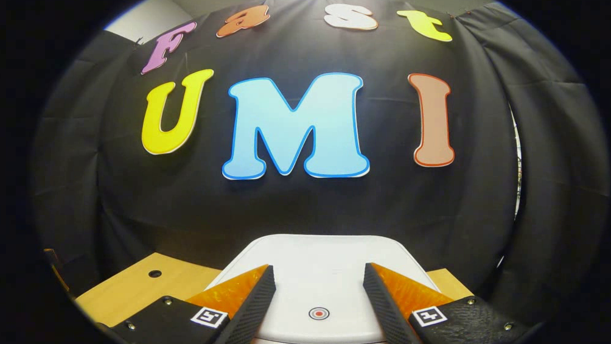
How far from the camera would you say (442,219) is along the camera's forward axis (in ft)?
1.487

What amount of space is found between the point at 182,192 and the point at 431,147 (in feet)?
2.323

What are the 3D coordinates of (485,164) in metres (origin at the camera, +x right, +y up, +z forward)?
(0.544, 0.044, 0.399)

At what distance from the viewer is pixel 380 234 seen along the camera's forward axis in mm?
457

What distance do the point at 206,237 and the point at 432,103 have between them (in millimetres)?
777

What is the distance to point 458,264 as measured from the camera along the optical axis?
43.8 cm

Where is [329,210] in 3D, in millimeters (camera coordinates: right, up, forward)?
(57, -103, 447)

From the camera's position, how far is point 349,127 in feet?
1.365

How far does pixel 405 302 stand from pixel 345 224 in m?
0.387

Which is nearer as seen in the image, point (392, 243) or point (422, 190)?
point (392, 243)

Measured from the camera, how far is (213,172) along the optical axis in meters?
0.467

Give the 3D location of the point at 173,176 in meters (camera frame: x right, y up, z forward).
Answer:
(-0.400, -0.007, 0.485)

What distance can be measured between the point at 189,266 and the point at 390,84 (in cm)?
88.9

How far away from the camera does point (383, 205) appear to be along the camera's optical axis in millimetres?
445

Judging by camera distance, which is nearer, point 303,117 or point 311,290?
point 311,290

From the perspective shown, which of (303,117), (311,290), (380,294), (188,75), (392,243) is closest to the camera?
(380,294)

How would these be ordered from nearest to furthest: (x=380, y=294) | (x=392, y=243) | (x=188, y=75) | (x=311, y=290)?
(x=380, y=294)
(x=311, y=290)
(x=392, y=243)
(x=188, y=75)

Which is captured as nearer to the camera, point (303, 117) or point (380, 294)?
point (380, 294)

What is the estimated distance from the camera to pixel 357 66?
1.411 feet

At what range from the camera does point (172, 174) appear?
484 millimetres

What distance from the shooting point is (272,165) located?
439 mm

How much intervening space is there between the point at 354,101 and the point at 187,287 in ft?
2.343

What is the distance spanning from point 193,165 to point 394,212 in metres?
0.558
